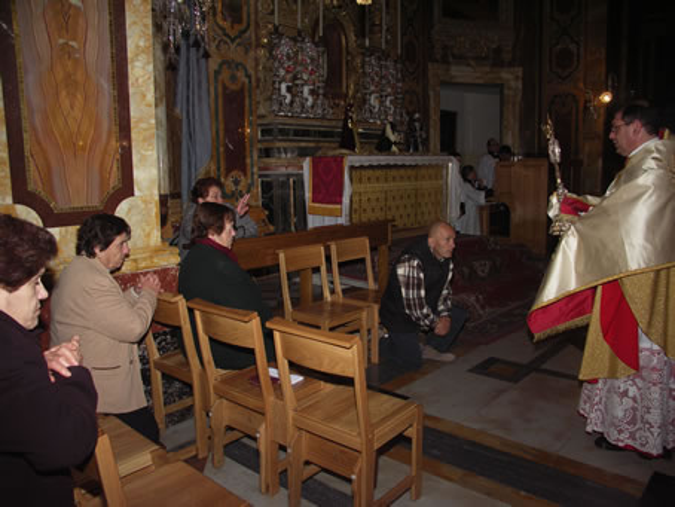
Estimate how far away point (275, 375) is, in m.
2.887
